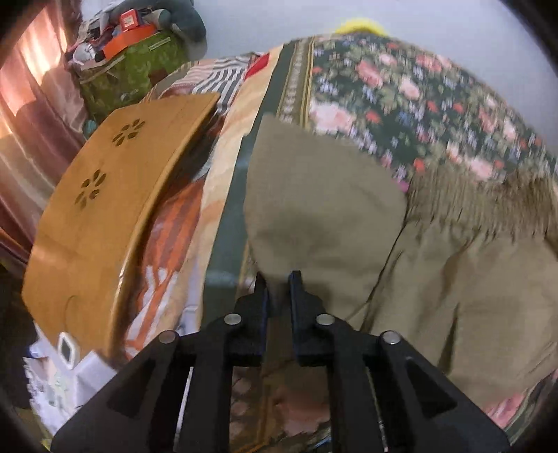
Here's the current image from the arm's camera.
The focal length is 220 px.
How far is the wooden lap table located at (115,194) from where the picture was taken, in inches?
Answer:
9.3 inches
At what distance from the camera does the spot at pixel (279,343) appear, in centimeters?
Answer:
10.7 centimeters
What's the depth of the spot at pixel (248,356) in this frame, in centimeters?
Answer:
6.3 centimeters
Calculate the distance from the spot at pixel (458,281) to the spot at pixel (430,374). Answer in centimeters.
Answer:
8.5 centimeters
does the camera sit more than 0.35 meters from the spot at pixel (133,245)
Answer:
no
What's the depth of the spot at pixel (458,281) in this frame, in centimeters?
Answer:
9.7 centimeters
